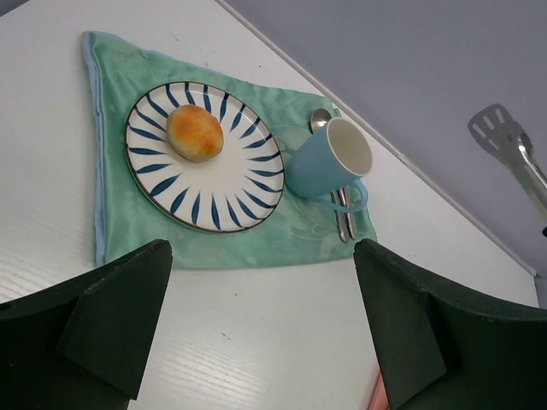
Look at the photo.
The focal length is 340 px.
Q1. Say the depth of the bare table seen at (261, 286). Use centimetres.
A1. Approx. 38.8 cm.

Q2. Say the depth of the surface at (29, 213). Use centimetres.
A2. Approx. 28.2 cm.

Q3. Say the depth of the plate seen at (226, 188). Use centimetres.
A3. Approx. 39.8 cm.

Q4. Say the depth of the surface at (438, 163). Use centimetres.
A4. Approx. 70.2 cm.

